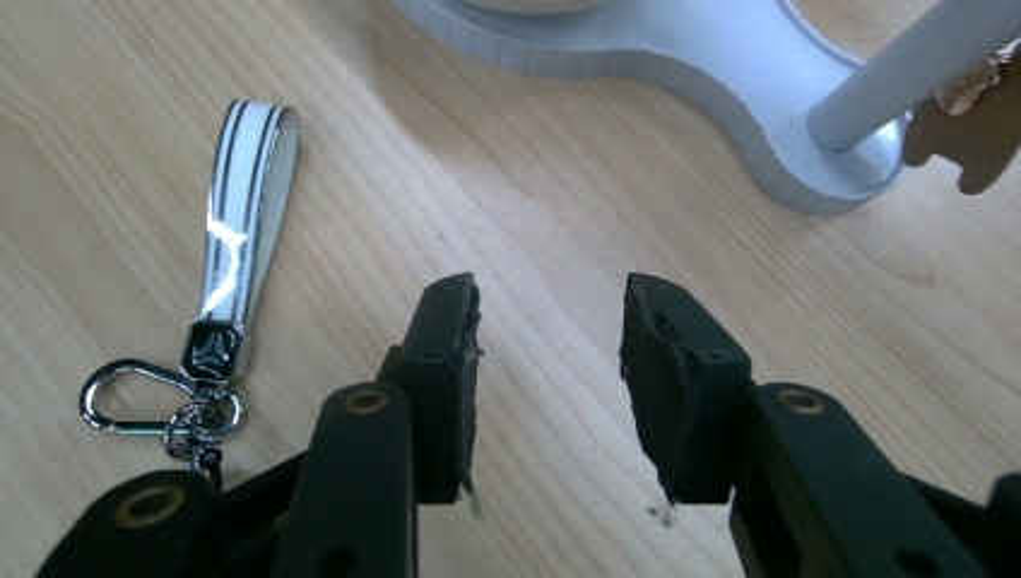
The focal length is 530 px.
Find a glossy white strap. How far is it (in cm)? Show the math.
Pixel: (246, 205)
Endpoints: (228, 321), (264, 105)
Span in pixels = √((264 - 228)² + (321 - 105)²) = 219 px
Real span ≈ 6.7 cm
Distance from the camera = focal length × real span / span in pixels = 530 × 6.7 / 219 = 16.2 cm
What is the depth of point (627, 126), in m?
0.194
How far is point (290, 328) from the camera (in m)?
0.167
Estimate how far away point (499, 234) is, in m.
0.180
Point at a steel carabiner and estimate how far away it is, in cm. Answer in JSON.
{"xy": [126, 391], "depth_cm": 15.9}
